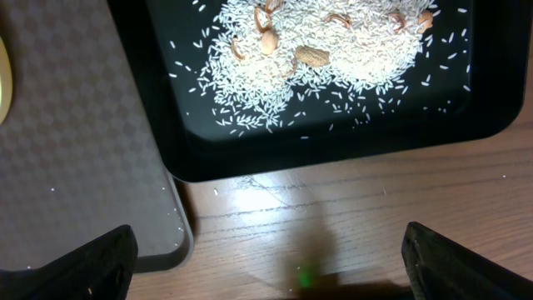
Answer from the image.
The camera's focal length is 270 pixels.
<question>Where along the depth axis is the black tray @ column 206, row 154, counting from the camera? [metres] Number only.</question>
<answer>0.261</answer>
<question>Camera view: the black tray @ column 206, row 154 left or right of the gripper?</question>
<answer>left</answer>
